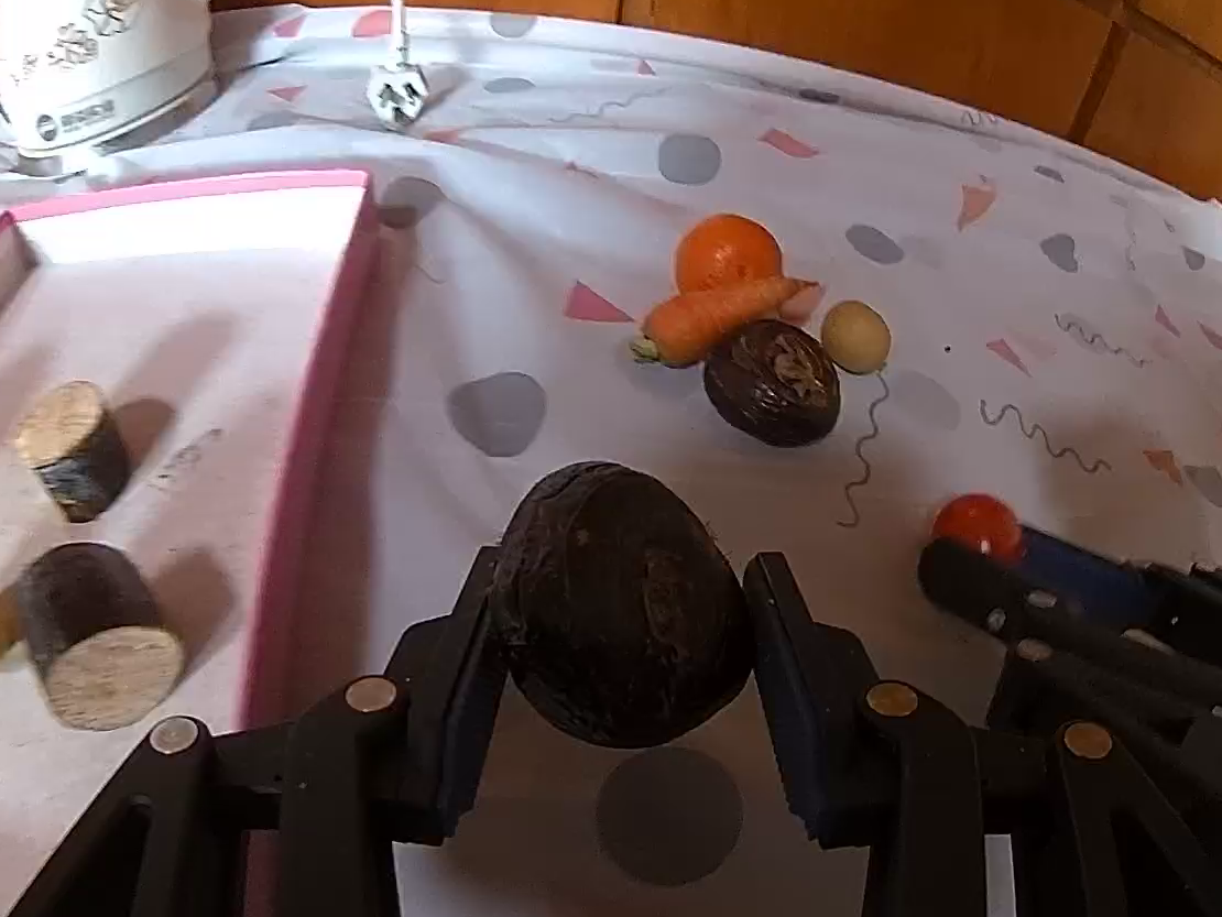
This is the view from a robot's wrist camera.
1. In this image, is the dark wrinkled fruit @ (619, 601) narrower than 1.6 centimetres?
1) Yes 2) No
2
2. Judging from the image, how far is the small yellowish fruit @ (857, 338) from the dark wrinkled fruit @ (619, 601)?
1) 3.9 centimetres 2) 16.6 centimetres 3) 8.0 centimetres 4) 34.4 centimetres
2
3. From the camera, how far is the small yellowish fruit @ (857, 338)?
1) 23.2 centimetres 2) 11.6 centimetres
1
